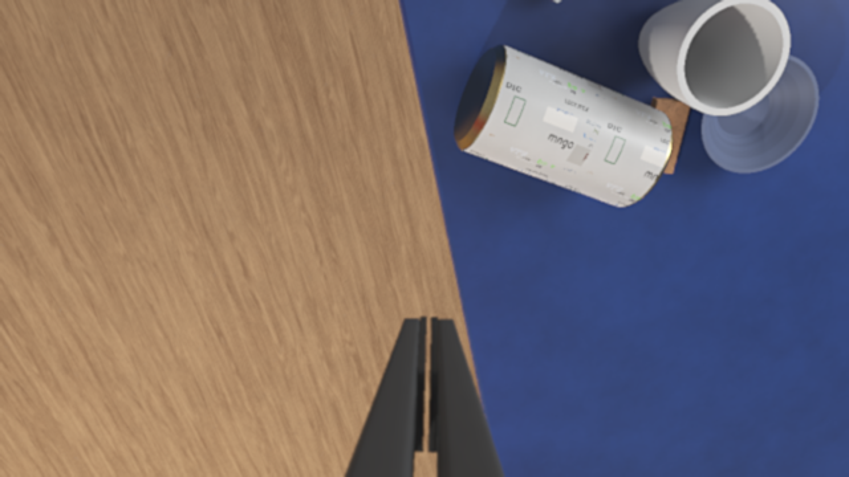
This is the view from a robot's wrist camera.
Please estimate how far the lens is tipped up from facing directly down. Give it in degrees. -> Around 26°.
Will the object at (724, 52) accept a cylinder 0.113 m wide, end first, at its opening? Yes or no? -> No.
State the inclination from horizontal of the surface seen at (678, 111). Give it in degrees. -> Around 0°.
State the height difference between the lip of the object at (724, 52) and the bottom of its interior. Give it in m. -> Around 0.074 m.
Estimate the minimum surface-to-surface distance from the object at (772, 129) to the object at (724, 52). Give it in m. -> Around 0.011 m.
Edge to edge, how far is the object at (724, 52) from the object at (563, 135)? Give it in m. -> Around 0.013 m.
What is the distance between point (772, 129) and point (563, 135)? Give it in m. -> Around 0.180 m.
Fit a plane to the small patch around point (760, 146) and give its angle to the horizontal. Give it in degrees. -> Around 46°.
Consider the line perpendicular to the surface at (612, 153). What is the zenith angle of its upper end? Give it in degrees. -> Around 4°.
